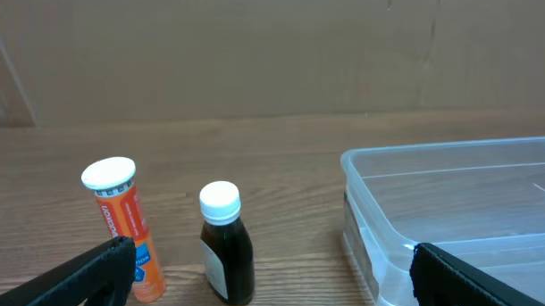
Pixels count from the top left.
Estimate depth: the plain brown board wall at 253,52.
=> roughly 22 inches
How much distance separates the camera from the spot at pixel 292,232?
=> roughly 13 inches
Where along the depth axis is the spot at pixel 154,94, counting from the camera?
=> roughly 23 inches
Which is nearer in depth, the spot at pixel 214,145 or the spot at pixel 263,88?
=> the spot at pixel 214,145
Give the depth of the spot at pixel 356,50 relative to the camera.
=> roughly 22 inches
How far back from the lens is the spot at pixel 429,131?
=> roughly 22 inches
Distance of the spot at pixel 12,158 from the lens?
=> roughly 19 inches
